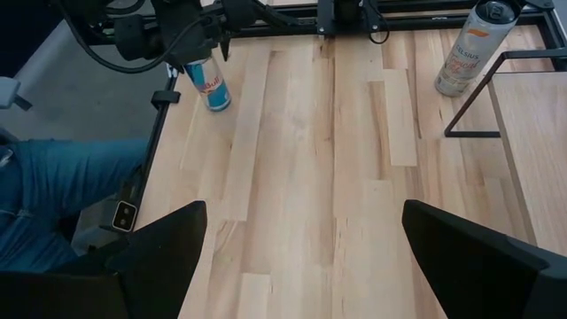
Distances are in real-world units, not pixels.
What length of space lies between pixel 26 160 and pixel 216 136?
2.082 feet

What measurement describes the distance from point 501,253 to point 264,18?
0.628 m

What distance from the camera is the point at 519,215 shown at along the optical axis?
1.366 feet

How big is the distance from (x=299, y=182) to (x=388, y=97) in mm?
232

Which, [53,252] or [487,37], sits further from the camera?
[53,252]

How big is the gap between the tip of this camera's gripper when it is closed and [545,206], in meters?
0.308

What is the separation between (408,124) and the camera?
503mm

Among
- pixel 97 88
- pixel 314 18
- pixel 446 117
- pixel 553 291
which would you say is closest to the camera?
pixel 553 291

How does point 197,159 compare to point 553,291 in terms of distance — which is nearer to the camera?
point 553,291

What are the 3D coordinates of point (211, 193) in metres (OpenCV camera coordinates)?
(-0.120, 0.056, 0.496)

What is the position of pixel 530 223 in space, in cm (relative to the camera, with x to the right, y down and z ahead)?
(24.6, 6.2, 28.0)

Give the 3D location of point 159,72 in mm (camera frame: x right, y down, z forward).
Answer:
(-825, -606, 1947)

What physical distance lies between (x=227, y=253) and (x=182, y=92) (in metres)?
0.349

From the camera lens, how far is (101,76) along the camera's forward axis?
2.021 meters

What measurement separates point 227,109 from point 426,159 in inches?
14.69

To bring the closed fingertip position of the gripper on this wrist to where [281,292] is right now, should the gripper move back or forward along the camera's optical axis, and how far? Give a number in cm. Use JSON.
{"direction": "forward", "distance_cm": 30.6}

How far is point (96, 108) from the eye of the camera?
1.890 meters

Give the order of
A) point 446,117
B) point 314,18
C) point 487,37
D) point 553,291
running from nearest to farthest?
point 553,291 → point 487,37 → point 446,117 → point 314,18

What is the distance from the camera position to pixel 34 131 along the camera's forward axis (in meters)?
1.884

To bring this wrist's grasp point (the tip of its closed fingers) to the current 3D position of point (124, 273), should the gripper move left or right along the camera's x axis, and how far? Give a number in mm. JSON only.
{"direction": "left", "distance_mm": 43}

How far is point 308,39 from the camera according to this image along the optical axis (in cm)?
61.8

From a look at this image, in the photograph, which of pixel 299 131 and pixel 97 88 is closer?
pixel 299 131

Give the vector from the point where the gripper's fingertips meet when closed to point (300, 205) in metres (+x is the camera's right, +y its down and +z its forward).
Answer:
(0.021, 0.053, 0.358)

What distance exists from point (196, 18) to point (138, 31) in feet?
0.275

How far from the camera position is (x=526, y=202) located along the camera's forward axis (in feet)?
0.942

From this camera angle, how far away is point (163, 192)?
509 mm

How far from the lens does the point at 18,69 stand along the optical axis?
7.359ft
